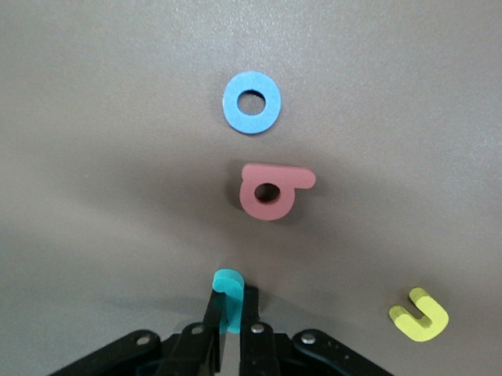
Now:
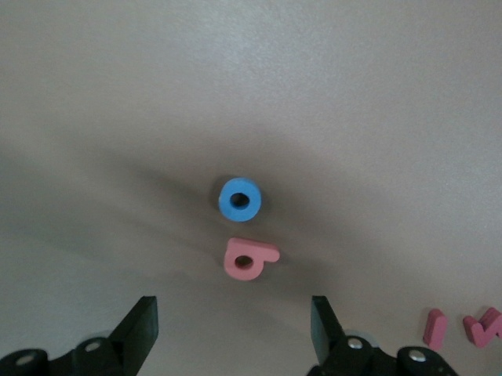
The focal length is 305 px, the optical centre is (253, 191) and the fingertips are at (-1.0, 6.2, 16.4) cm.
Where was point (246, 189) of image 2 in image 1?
[258, 84]
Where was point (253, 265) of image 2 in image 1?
[281, 196]
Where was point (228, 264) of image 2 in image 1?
[247, 198]
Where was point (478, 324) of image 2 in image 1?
out of view
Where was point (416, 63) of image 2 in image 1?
out of view
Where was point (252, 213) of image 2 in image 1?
[272, 118]
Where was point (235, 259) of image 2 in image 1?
[256, 190]
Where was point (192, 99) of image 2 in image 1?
out of view
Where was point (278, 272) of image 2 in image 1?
[316, 207]
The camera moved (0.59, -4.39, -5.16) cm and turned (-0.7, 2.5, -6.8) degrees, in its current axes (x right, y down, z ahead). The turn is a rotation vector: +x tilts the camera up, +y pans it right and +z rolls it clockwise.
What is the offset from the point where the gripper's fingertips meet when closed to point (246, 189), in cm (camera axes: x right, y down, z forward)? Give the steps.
Match in image 1: (258, 84)
Lens distortion: small
With the camera's turn undone = (258, 84) rotated by (0.7, -2.5, 6.8) degrees = (258, 80)
Disparity in y = 80 - 189 = -109 px
Pixels from centre = 80 - 191 = -111 px
Depth = (focal length * move down - pixels from centre * move ahead) / disparity = (305 * (-4.39) - (-111) * (-5.16)) / (-109) = (-1338.95 - 572.76) / (-109) = -1911.71 / (-109) = 17.5 cm
Right of the camera = (x - centre x) * depth / focal length = (246 - 253) * 17.5 / 305 = -0.4 cm
Down from the camera = (y - centre y) * depth / focal length = (189 - 191) * 17.5 / 305 = -0.1 cm
Offset = (right, down, depth) - fingertips = (-0.4, -0.1, 17.5) - (-1.0, 6.2, 16.4) = (0.6, -6.3, 1.1) cm
Between the fingers? no
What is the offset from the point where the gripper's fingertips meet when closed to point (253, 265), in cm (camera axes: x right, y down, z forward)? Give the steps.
Match in image 1: (281, 196)
Lens distortion: small
With the camera's turn undone = (281, 196) rotated by (0.7, -2.5, 6.8) degrees = (267, 195)
Disparity in y = 195 - 265 = -70 px
Pixels from centre = 195 - 191 = 4 px
Depth = (focal length * move down - pixels from centre * move ahead) / disparity = (305 * (-4.39) - 4 * (-5.16)) / (-70) = (-1338.95 - (-20.64)) / (-70) = -1318.31 / (-70) = 18.8 cm
Right of the camera = (x - centre x) * depth / focal length = (253 - 253) * 18.8 / 305 = 0.0 cm
Down from the camera = (y - centre y) * depth / focal length = (265 - 191) * 18.8 / 305 = 4.6 cm
Offset = (right, down, depth) - fingertips = (0.0, 4.6, 18.8) - (-1.0, 6.2, 16.4) = (1.0, -1.6, 2.4) cm
Between the fingers? no
